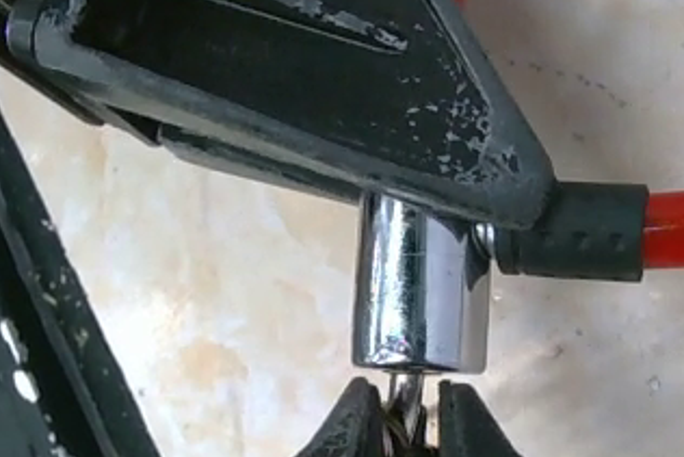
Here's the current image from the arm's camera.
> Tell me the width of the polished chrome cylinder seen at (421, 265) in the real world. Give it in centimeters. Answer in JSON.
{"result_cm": 2.2}
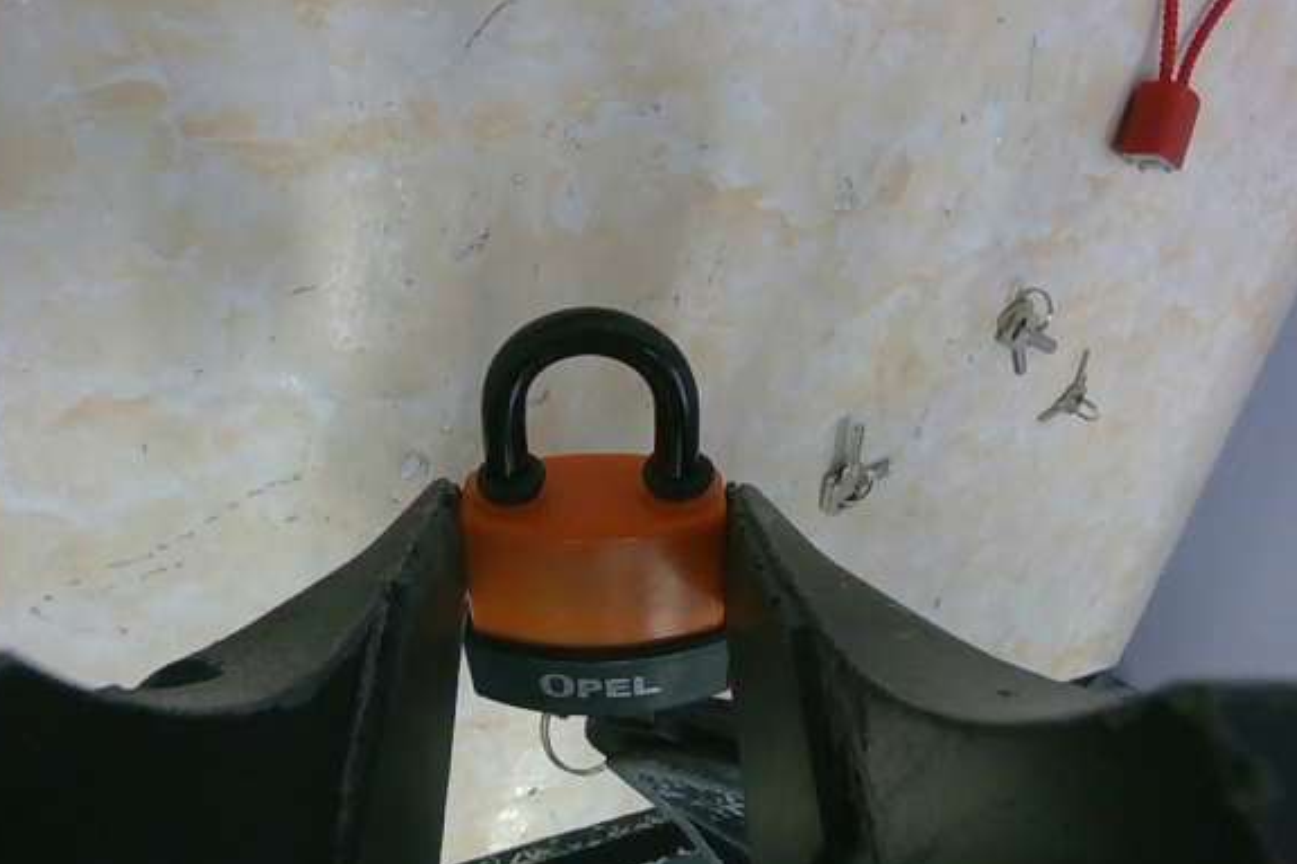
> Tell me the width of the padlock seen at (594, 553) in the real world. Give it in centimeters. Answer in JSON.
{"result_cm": 4.0}
